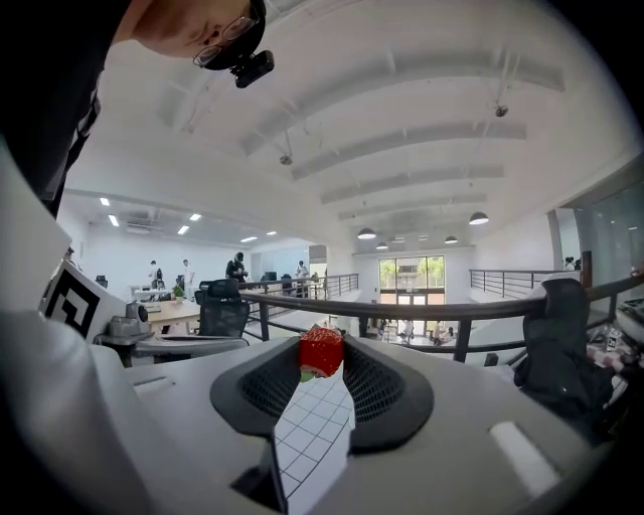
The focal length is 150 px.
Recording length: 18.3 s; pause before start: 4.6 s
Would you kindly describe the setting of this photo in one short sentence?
It is a large, bright indoor workspace with a high white ceiling and a railing.
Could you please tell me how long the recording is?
18.3 seconds
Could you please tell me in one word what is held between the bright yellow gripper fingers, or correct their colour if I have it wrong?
Black
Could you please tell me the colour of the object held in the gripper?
Red with a bit of green
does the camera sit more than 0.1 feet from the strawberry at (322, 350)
yes
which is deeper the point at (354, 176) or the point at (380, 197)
the point at (380, 197)
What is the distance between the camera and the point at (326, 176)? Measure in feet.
12 feet
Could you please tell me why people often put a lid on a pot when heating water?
A lid keeps the heat in, so the water boils sooner.
